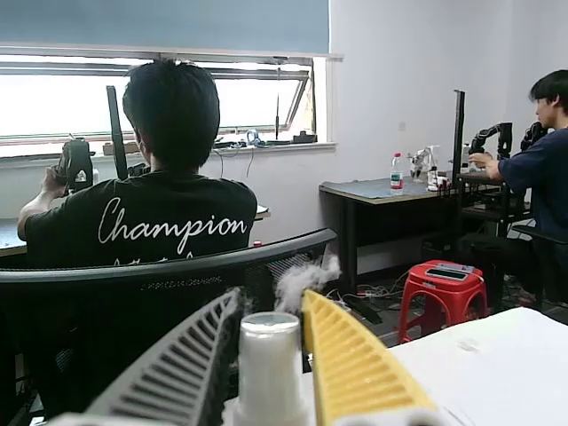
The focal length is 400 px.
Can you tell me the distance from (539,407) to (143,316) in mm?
497

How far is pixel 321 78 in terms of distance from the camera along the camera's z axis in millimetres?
2103

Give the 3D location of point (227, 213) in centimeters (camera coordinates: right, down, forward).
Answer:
(-11.0, -0.1, 77.8)

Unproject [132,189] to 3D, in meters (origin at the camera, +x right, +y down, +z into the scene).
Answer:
(-0.272, -0.044, 0.719)

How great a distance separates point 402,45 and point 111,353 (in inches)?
85.57

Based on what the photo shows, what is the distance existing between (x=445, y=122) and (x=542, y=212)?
107.1 cm

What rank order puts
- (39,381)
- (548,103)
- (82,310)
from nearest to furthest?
(82,310) → (39,381) → (548,103)

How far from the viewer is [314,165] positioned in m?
2.125

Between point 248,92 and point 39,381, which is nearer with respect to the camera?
point 39,381

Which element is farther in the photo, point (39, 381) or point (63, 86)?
point (63, 86)

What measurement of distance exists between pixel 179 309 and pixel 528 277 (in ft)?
4.739

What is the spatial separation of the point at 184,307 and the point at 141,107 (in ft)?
1.206

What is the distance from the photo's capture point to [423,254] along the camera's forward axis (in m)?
2.143

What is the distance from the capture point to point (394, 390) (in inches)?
3.28

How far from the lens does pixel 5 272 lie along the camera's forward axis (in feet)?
1.532

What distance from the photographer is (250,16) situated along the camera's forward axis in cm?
186.0

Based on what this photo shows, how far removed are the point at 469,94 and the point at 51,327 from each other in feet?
8.215

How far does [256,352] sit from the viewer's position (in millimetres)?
115

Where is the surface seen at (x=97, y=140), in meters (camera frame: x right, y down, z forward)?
(-0.863, -0.339, 1.856)

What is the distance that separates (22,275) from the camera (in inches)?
18.20

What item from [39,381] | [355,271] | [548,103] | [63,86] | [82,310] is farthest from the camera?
[355,271]

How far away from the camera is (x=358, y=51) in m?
2.114

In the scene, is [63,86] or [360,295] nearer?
[63,86]
